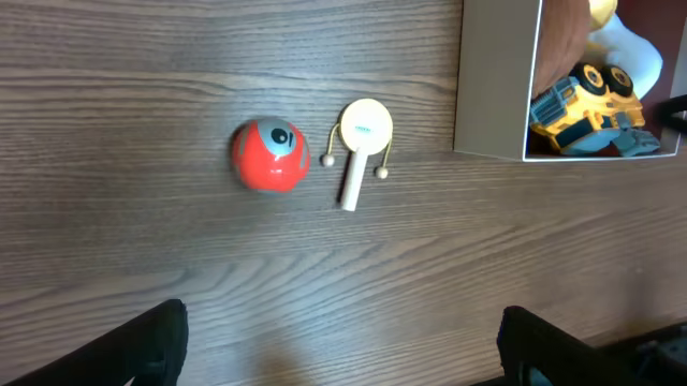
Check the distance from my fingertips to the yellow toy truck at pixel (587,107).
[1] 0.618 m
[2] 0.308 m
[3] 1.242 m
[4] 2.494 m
2
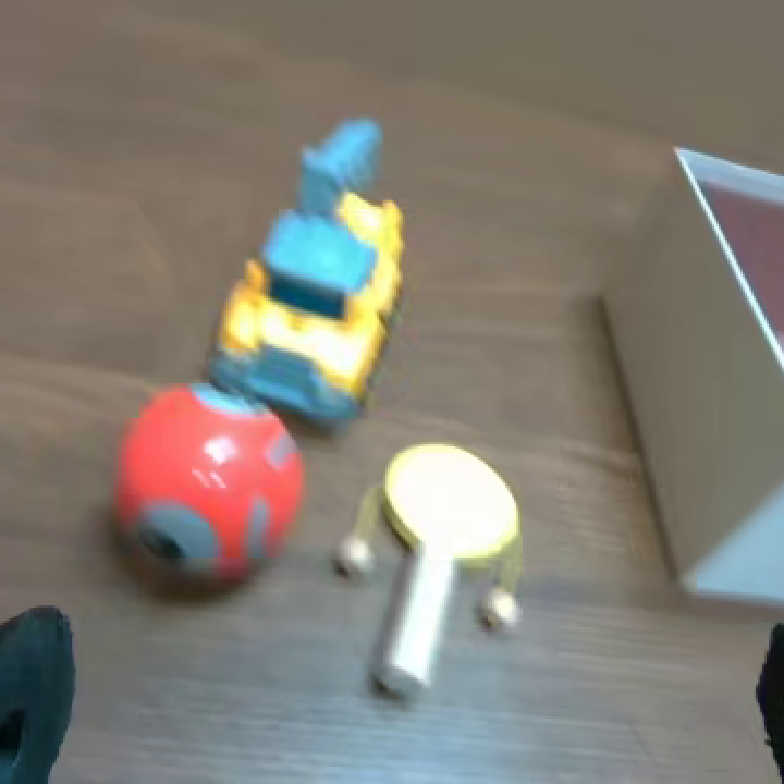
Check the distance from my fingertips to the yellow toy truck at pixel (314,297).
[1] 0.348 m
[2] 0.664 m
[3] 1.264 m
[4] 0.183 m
4
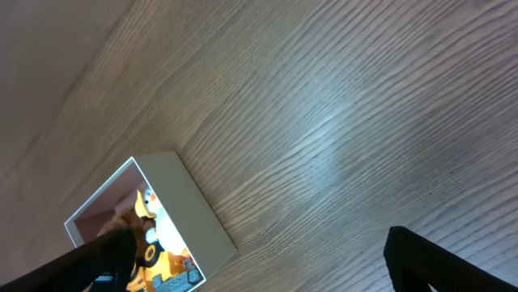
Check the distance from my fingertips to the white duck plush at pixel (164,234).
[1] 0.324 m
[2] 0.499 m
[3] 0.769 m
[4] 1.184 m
1
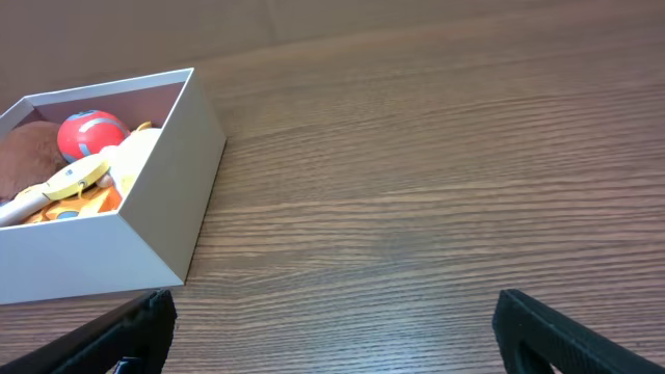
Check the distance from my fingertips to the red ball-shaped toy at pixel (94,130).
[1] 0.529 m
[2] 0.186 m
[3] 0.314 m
3
